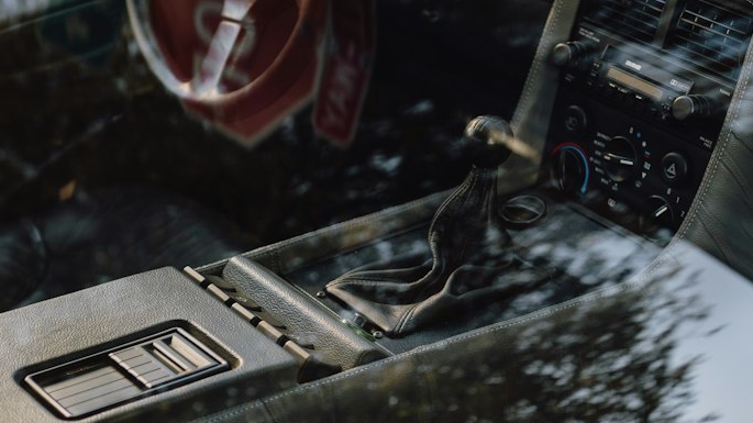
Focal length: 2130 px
Guess how far the gear shift lever at (446, 243) is from the lens.

1.95 metres

How far back from the lens is the climate control panel at (642, 91)?

2.06 metres

